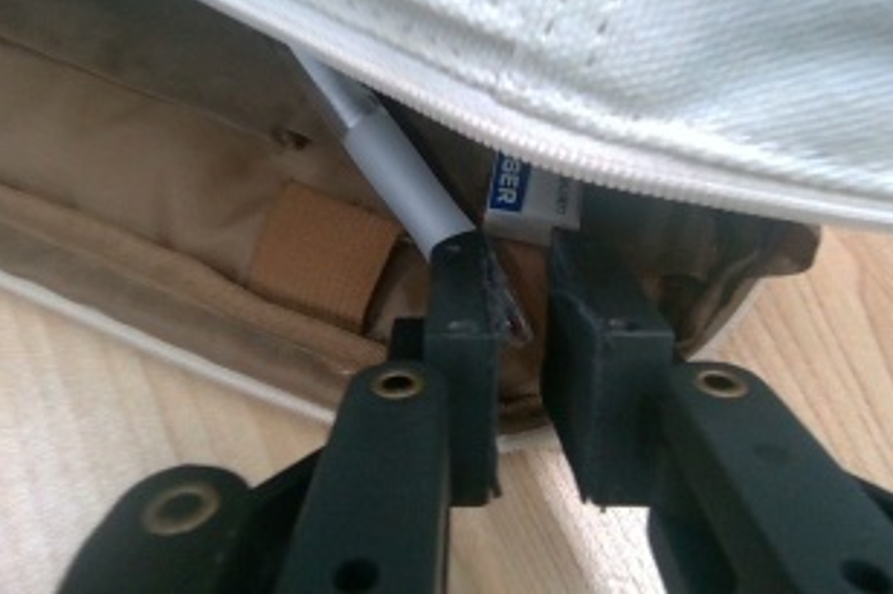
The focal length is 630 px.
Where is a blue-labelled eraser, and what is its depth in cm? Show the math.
Position in the image: (532, 198)
Opposite edges: (489, 193), (577, 213)
Span in pixels = √((577 − 489)² + (213 − 193)²) = 90 px
Real span ≈ 1.4 cm
Distance from the camera = focal length × real span / span in pixels = 630 × 1.4 / 90 = 9.8 cm
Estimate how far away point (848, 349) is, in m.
0.13
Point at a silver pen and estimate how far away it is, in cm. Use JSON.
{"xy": [384, 160], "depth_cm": 11.1}
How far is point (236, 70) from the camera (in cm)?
14.4
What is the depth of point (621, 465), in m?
0.07
